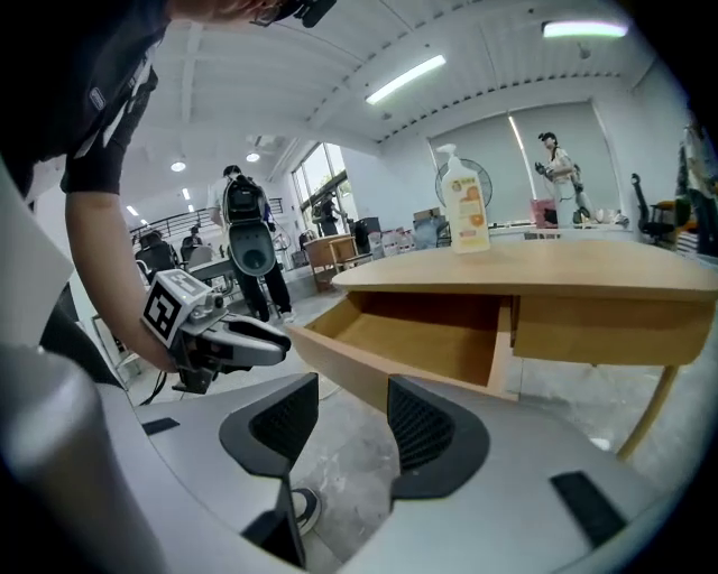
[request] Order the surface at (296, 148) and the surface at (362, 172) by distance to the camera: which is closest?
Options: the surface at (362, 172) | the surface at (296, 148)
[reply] the surface at (362, 172)
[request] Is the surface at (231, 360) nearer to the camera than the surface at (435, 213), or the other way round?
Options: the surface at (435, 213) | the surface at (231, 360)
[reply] the surface at (231, 360)
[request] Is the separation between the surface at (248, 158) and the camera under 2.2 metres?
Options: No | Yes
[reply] No
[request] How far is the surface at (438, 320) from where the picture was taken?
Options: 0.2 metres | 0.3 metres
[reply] 0.3 metres
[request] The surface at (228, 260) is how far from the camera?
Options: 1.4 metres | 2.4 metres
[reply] 1.4 metres
